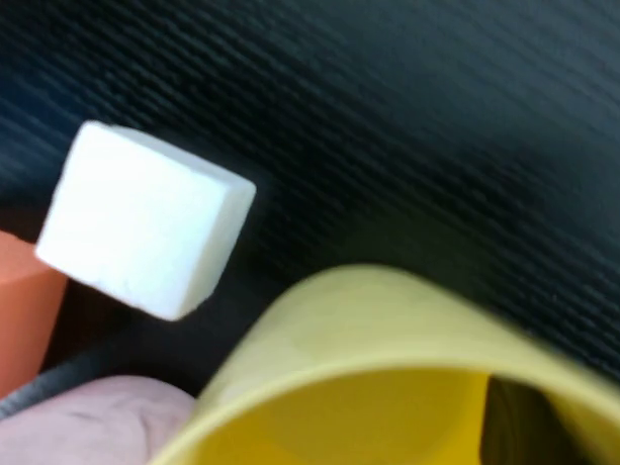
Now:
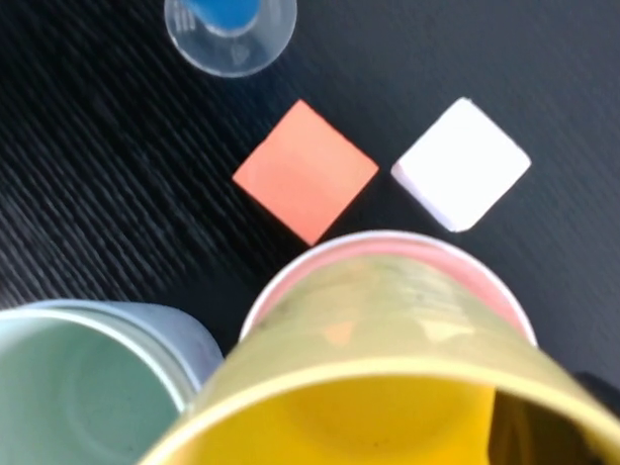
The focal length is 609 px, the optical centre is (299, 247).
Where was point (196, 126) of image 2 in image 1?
out of view
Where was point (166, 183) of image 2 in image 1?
out of view
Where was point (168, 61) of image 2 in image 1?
out of view
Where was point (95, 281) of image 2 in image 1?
out of view
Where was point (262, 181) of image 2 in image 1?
out of view
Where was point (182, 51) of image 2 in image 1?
out of view
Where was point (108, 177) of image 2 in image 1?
out of view
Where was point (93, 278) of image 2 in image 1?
out of view
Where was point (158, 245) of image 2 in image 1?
out of view
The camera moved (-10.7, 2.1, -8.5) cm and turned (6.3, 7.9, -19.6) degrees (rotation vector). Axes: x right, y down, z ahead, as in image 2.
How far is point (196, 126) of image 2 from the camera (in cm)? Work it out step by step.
Same point in image 1: out of view, so can't triangulate
Estimated depth ≈ 25.5 cm
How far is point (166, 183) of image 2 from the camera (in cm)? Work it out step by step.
Same point in image 1: out of view, so can't triangulate
Estimated depth ≈ 25.6 cm
